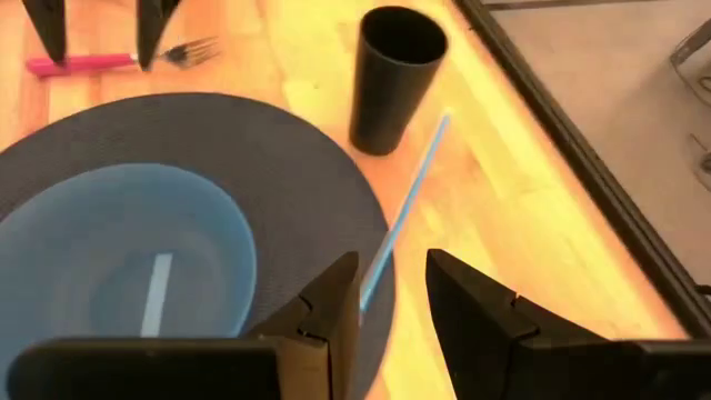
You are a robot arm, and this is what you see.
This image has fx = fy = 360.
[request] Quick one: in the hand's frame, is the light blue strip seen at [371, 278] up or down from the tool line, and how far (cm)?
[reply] down 11.7
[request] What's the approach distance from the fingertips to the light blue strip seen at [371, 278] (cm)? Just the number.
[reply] 17.5
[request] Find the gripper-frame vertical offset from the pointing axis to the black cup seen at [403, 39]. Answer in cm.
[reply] up 8.0
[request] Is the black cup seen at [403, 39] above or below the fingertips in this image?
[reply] Above
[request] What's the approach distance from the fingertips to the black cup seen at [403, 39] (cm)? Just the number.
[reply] 26.3
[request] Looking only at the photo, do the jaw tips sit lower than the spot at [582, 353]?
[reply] No
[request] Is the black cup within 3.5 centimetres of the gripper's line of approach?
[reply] No
